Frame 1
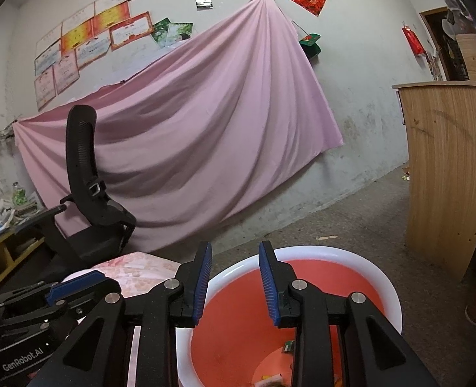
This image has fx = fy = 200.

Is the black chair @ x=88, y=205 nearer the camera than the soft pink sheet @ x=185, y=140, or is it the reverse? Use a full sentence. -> In the depth comparison of the black chair @ x=88, y=205 and the soft pink sheet @ x=185, y=140, the closer one is the black chair.
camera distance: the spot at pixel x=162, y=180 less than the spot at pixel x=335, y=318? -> nope
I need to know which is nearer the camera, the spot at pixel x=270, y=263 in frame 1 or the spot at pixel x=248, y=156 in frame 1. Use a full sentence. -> Comparing the spot at pixel x=270, y=263 in frame 1 with the spot at pixel x=248, y=156 in frame 1, the nearer to the camera is the spot at pixel x=270, y=263 in frame 1.
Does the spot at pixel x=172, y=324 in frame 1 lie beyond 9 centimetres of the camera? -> nope
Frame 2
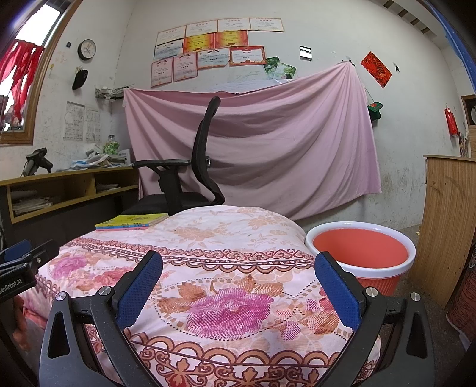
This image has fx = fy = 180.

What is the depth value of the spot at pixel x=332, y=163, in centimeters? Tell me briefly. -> The spot at pixel x=332, y=163 sits 117.0 centimetres from the camera.
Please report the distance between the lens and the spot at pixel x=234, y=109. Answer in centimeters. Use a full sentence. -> The estimated depth of the spot at pixel x=234, y=109 from the camera is 114.4 centimetres.
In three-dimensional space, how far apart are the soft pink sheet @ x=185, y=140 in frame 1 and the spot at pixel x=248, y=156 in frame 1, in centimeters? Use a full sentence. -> Between the soft pink sheet @ x=185, y=140 in frame 1 and the spot at pixel x=248, y=156 in frame 1, the distance is 34.0 centimetres.
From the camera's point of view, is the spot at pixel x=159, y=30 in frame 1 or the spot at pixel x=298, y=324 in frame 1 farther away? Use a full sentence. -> From the camera's viewpoint, the farther of the spot at pixel x=298, y=324 in frame 1 and the spot at pixel x=159, y=30 in frame 1 is the spot at pixel x=159, y=30 in frame 1.
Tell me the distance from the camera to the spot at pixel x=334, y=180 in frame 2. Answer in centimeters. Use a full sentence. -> In camera coordinates, the spot at pixel x=334, y=180 in frame 2 has a depth of 119.3 centimetres.
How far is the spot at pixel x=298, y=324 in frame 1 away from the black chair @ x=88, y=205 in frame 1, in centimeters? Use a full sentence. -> The 3D distance between the spot at pixel x=298, y=324 in frame 1 and the black chair @ x=88, y=205 in frame 1 comes to 70.5 centimetres.
